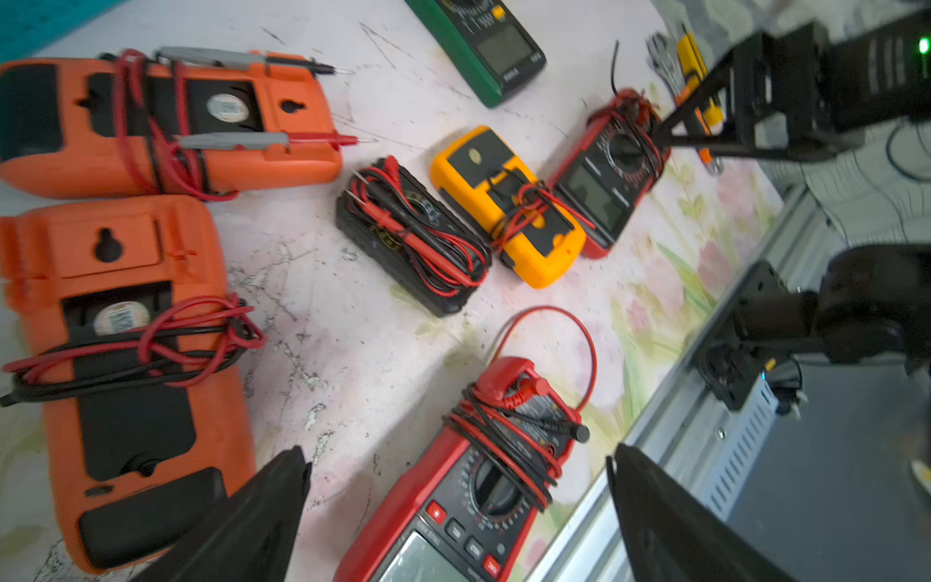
**Question:** gripper has to go left to reach the red-and-black multimeter at (x=612, y=168)? (Y/N)
**Answer:** N.

**Question:** Using the camera on the wrist, should the hand be nudged up or down to point right at the red multimeter at (x=447, y=528)?
**Answer:** down

**Question:** How far does the TCP still need to travel forward to reach the level of the orange multimeter at (x=150, y=447) in inches? Just the number.
**Answer:** 1.9

